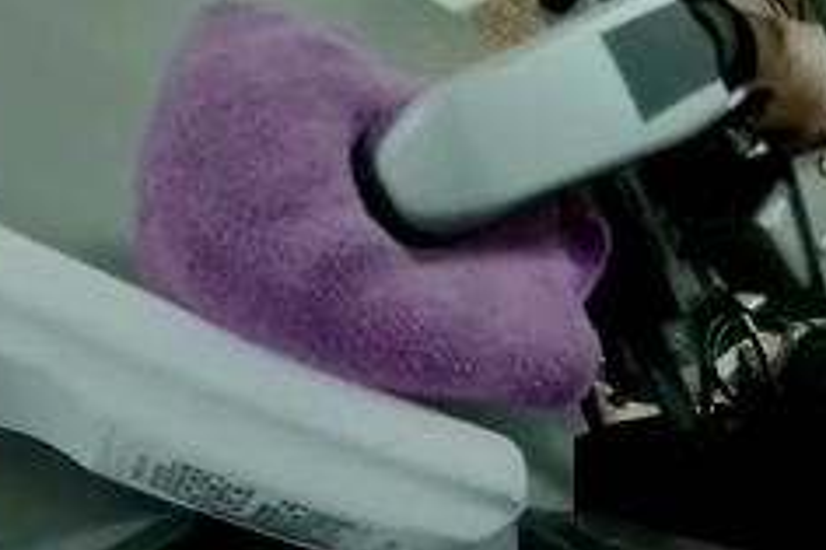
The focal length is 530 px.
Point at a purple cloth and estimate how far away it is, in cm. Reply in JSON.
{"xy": [257, 232], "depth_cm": 9.9}
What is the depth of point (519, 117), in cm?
10.4
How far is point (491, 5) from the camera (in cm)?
155.1
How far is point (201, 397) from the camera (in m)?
0.081
